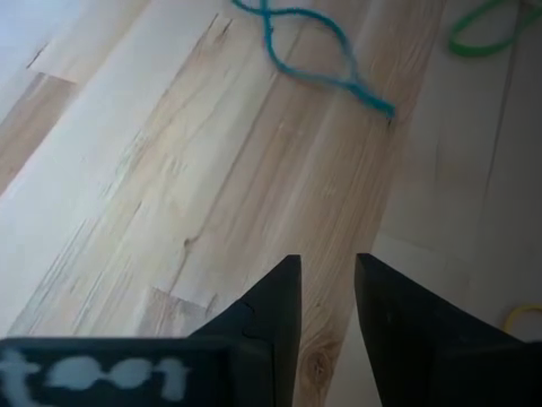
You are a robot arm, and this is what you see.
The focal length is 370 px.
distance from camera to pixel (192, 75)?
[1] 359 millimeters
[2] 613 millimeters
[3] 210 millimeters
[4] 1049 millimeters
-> [3]
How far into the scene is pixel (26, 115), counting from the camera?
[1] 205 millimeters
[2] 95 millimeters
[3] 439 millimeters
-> [1]
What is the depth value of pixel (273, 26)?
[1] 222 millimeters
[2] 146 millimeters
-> [1]
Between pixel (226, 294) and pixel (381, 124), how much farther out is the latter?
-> 30 millimeters
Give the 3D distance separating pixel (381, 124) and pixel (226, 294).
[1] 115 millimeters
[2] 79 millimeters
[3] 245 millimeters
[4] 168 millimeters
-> [1]
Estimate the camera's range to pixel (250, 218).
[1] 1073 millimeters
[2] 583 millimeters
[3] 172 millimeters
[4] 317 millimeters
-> [3]
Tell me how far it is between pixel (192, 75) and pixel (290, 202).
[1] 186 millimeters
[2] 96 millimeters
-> [2]
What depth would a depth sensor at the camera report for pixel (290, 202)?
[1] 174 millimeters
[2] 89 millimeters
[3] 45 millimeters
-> [1]
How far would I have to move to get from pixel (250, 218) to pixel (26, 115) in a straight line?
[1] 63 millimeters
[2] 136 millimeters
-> [2]
